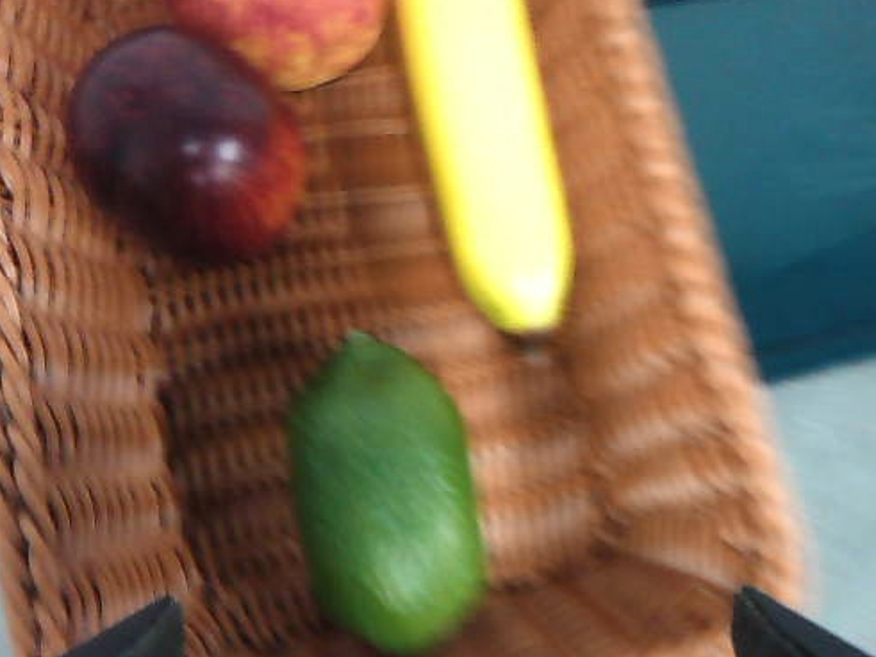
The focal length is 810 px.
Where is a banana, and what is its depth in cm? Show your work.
Location: (487, 152)
Endpoints: (430, 170), (556, 144)
Size in pixels = √((556 - 430)² + (170 - 144)²) = 129 px
True size ≈ 4.2 cm
Depth = focal length · true size / size in pixels = 810 · 4.2 / 129 = 26.4 cm
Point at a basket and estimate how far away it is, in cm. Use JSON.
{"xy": [45, 440], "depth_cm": 20.0}
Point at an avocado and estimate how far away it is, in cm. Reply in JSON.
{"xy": [388, 495], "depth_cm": 20.8}
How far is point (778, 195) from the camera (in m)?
0.306
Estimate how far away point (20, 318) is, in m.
0.202
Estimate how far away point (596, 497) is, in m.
0.267
